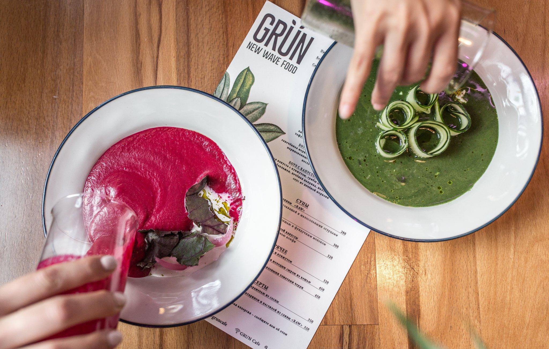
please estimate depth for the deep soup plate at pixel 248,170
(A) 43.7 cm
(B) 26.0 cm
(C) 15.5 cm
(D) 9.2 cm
A
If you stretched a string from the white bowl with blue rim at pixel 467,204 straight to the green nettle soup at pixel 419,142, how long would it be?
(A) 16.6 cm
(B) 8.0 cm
B
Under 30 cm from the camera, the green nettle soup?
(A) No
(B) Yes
A
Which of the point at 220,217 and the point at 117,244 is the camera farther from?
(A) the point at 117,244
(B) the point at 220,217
B
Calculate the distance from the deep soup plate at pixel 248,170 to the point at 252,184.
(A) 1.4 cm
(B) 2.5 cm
A
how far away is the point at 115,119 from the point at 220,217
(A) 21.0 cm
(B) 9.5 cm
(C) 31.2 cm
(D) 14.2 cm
D
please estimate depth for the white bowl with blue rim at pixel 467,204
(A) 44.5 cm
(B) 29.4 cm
A
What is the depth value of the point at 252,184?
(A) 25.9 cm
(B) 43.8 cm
B
